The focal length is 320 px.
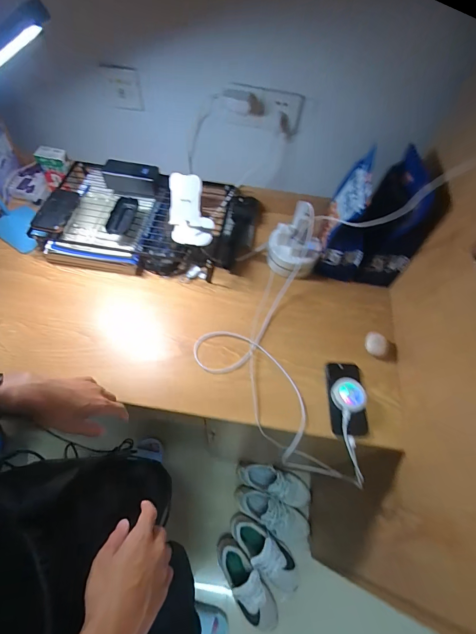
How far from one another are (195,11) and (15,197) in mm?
671

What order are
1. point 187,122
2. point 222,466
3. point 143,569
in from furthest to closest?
point 222,466
point 187,122
point 143,569

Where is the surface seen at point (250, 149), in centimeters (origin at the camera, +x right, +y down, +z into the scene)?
(3.4, -43.6, 83.9)

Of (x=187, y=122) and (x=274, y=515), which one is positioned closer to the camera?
(x=187, y=122)

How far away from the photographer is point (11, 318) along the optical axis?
69.0 cm

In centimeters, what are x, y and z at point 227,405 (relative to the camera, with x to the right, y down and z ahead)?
(-2.1, 17.0, 62.0)

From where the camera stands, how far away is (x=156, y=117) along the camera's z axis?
80.7 centimetres

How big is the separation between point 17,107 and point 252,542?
4.791 feet

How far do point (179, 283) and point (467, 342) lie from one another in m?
0.581

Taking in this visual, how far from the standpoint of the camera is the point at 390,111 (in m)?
0.775

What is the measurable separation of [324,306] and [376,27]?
53.1 cm

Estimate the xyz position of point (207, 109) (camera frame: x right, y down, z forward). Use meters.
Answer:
(-0.072, -0.480, 0.746)

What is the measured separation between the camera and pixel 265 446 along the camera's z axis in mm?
1146

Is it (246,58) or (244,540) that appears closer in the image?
(246,58)

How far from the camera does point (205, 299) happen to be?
0.743 metres

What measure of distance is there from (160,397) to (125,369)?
9.6cm

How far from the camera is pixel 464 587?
41.1 cm

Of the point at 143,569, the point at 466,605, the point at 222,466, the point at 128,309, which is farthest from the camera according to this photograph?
the point at 222,466

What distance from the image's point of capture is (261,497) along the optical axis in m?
1.110

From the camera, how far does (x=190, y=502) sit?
1327 millimetres

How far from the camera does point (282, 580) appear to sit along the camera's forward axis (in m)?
1.023

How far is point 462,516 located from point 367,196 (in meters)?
0.560
